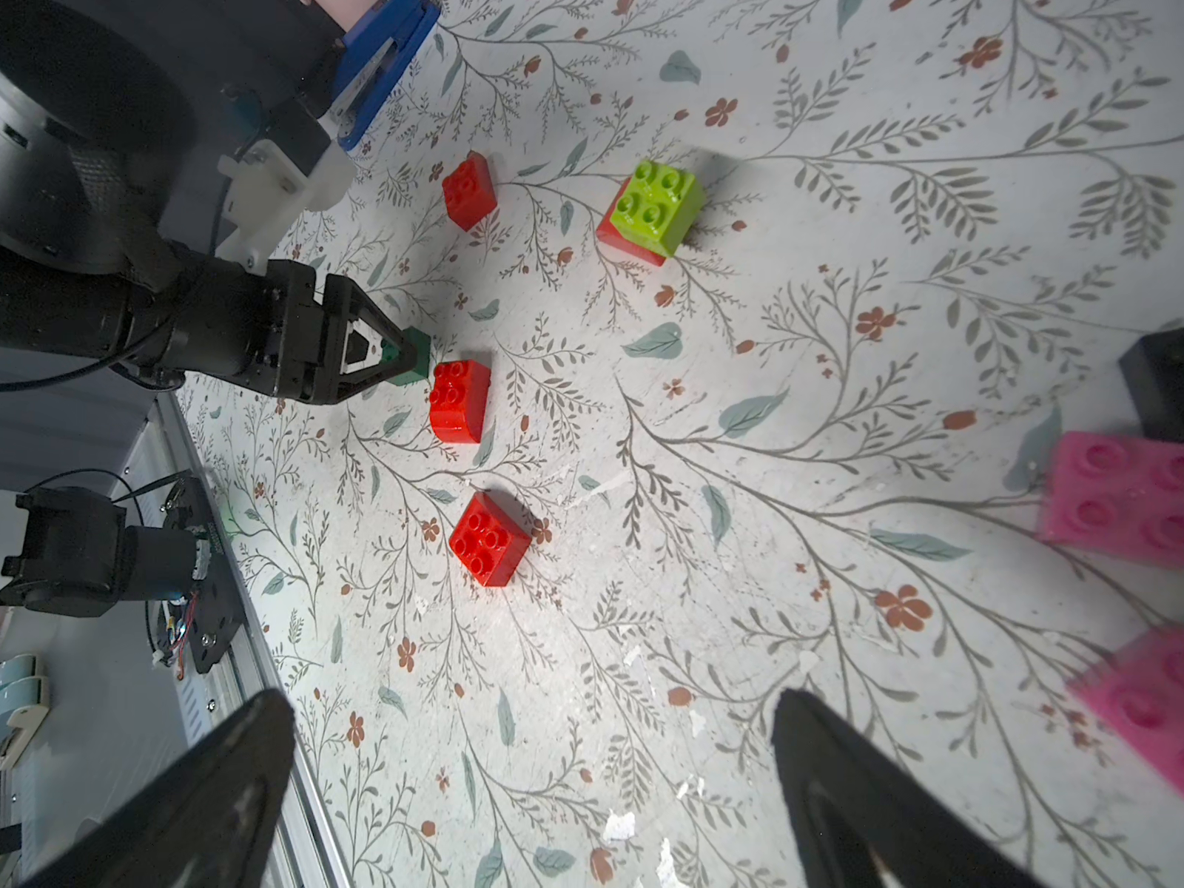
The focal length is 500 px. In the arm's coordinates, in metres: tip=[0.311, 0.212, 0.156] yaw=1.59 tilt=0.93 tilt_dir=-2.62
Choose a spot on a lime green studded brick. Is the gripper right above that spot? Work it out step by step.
Lime green studded brick: at (657, 208)
Going straight down, the gripper lands at: (728, 662)
Error right in the picture ≈ -0.002 m
Error up in the picture ≈ 0.187 m
Picture right, in the arm's axes = (cos(yaw), sin(yaw)) = (cos(1.59), sin(1.59)) = (-0.019, 1.000)
Picture up, in the arm's axes = (-sin(yaw), cos(yaw)) = (-1.000, -0.019)
Move = error right × picture right + error up × picture up = -0.002 × (-0.019, 1.000) + 0.187 × (-1.000, -0.019) = (-0.187, -0.006) m
New position = tip + move = (0.311, 0.212) + (-0.187, -0.006) = (0.124, 0.206) m
Length of the move = √((-0.187)² + (-0.006)²) = 0.187 m
Lined up (within 0.02 m)? 0.187 ≥ 0.02, so no
